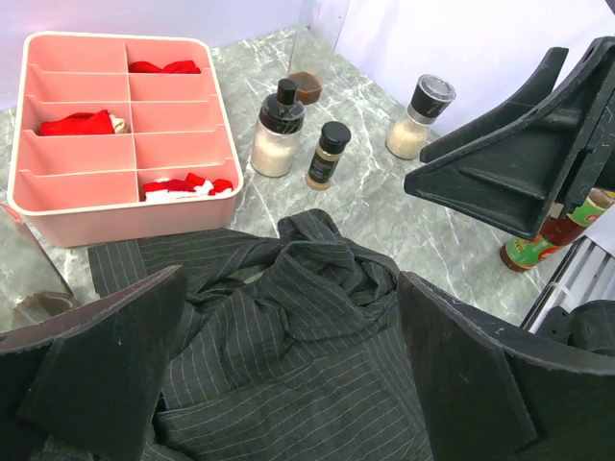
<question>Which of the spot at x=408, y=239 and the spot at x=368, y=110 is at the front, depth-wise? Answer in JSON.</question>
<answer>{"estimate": "spot at x=408, y=239"}</answer>
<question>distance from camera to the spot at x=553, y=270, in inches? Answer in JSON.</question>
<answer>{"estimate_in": 23.8}</answer>
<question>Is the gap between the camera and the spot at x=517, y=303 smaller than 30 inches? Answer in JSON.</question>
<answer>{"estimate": true}</answer>
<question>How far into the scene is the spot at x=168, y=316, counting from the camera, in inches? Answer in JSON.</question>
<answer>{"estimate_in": 5.2}</answer>
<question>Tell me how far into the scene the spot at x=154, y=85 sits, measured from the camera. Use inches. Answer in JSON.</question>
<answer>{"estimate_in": 21.4}</answer>
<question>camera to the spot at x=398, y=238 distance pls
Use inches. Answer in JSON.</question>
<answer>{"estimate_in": 22.2}</answer>
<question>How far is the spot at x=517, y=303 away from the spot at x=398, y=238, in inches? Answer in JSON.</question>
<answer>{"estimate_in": 7.8}</answer>
